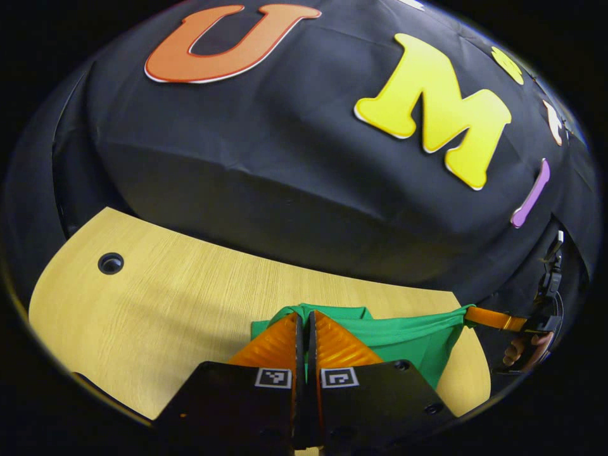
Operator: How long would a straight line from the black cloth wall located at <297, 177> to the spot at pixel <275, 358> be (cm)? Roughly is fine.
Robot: 29
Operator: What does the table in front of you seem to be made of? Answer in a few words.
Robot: Light-coloured wood or wood laminate
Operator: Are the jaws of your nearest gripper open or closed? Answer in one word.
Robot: Closed
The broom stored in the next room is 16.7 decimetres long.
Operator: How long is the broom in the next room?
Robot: The broom is 16.7 decimetres long.
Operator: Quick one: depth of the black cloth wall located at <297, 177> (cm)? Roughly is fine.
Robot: 32
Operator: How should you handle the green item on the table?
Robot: Hold it gently by its edges and move slowly with the other gripper so the fabric isn't overstretched.
